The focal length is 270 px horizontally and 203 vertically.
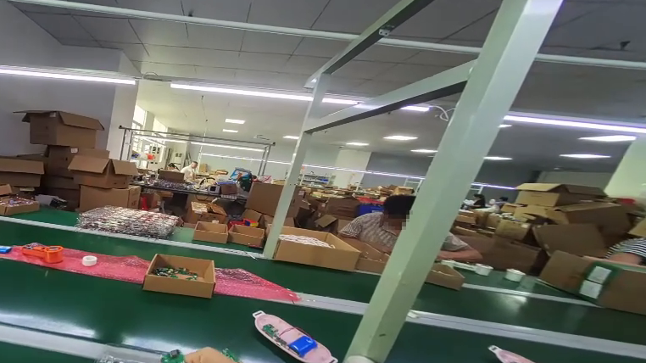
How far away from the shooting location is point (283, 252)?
4.297 ft

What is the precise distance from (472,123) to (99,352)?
79.2cm

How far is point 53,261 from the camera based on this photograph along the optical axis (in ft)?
1.925

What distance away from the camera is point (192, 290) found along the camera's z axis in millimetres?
704

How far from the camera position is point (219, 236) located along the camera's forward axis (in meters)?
1.327

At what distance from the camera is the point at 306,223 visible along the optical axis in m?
4.165

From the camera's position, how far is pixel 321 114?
3.814 feet

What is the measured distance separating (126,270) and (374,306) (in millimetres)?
707

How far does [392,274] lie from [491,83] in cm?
38.5

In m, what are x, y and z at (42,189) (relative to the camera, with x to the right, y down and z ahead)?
(-3.009, 0.077, 2.062)

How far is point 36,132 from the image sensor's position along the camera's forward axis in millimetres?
1997

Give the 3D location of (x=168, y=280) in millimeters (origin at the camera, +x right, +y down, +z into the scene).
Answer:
(-409, 389, 671)

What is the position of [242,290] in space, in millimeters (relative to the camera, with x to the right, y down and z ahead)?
(-229, 468, 842)

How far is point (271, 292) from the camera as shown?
0.908m

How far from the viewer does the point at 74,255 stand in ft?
2.254
